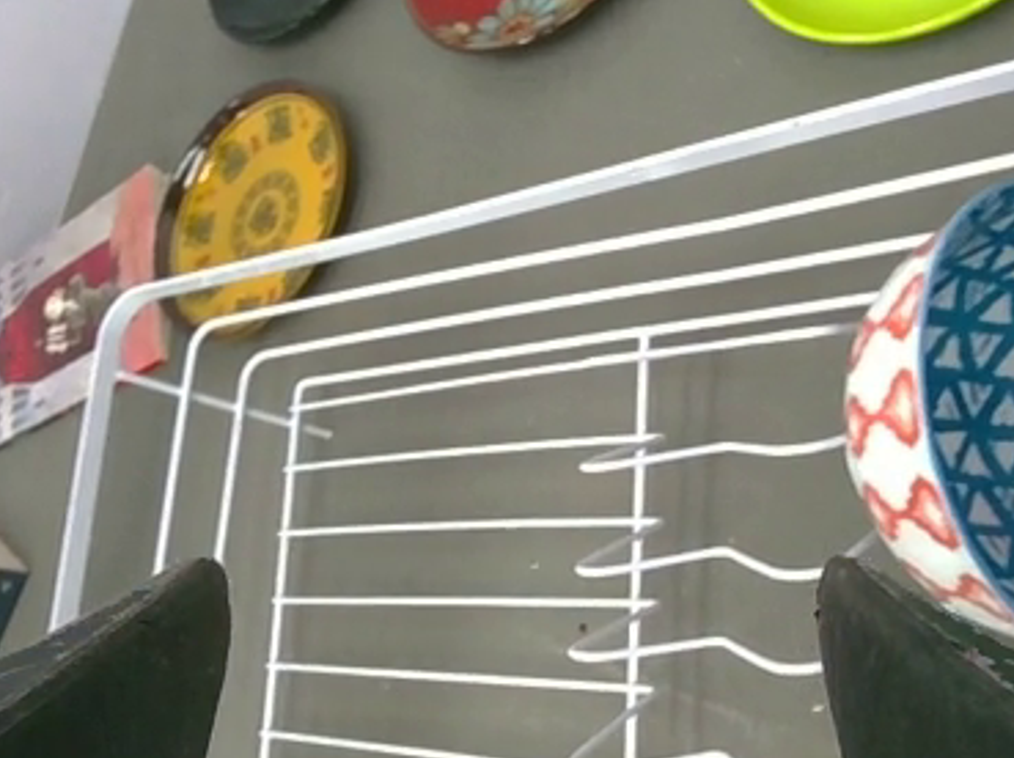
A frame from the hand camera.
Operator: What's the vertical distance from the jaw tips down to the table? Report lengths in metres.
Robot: 0.234
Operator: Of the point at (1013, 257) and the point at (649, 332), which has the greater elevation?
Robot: point at (1013, 257)
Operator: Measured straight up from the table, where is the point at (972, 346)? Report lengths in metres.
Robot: 0.057
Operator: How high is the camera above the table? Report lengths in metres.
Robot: 0.355
